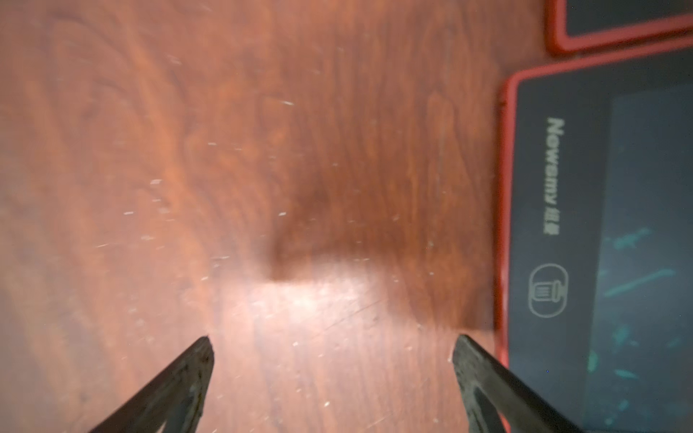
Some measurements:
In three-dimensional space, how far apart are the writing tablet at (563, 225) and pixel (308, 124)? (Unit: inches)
Straight line: 3.9 in.
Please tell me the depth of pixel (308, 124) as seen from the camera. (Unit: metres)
It's about 0.096 m away.
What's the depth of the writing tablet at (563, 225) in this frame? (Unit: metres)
Approximately 0.087 m.
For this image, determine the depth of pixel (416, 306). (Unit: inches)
I'd estimate 4.1 in.
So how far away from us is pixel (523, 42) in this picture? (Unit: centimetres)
It's roughly 7.8 cm from the lens.
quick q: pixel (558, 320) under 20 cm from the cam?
Yes
